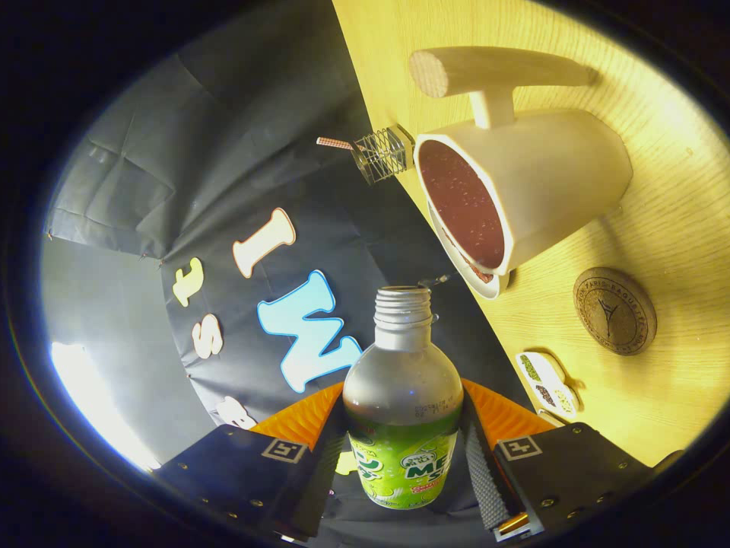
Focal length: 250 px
Q1. Camera-to-coaster at (614, 310) range?
(A) 12 centimeters
(B) 17 centimeters
A1. A

Q2. When you look at this picture and think about how far things are from the camera, which would you say is nearer, the cup at (518, 190) or point (387, 441)?
(A) the cup at (518, 190)
(B) point (387, 441)
A2. A

Q3. Estimate the distance from the camera to point (580, 132).
(A) 3 centimeters
(B) 6 centimeters
(C) 11 centimeters
A3. B

